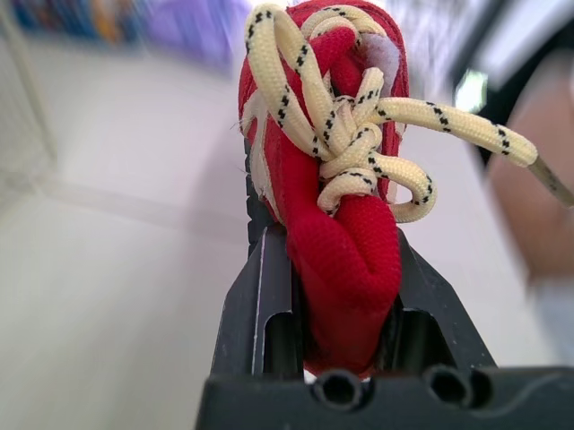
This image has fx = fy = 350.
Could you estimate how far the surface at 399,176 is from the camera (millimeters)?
The surface at 399,176 is at a depth of 66 millimeters.

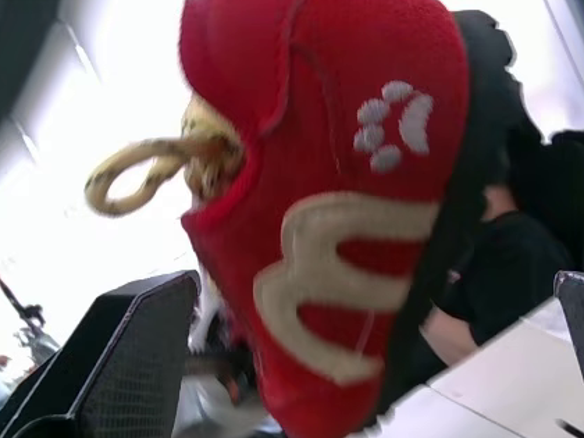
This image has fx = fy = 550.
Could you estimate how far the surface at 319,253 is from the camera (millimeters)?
The surface at 319,253 is at a depth of 141 millimeters.

